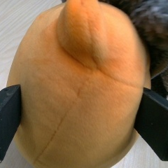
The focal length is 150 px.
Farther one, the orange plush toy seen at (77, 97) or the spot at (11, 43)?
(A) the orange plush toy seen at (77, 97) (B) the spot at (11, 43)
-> (B) the spot at (11, 43)
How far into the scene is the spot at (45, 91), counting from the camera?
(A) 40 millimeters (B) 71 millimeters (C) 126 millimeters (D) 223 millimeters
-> (B) 71 millimeters
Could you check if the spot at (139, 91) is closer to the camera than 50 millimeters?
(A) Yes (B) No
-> (B) No
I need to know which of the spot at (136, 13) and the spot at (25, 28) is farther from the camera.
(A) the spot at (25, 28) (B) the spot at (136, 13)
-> (A) the spot at (25, 28)
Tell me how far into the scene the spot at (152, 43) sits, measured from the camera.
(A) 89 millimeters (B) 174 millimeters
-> (A) 89 millimeters
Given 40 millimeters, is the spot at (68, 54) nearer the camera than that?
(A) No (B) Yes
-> (A) No
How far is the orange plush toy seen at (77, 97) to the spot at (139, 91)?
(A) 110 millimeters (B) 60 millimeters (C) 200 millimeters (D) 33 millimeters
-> (D) 33 millimeters
